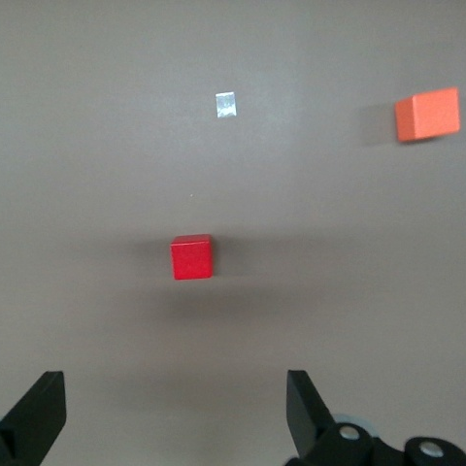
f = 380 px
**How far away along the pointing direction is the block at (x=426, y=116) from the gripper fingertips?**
It's 11.1 in.

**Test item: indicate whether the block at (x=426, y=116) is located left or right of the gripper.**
Right, that's it.

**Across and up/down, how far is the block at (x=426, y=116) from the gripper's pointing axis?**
Move 10.7 in right and 7.0 in up.

